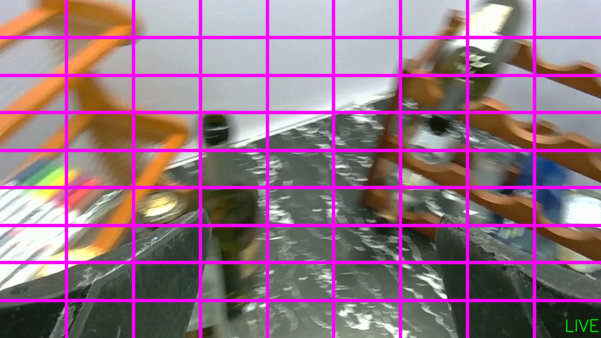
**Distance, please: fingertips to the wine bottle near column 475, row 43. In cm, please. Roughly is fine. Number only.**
40

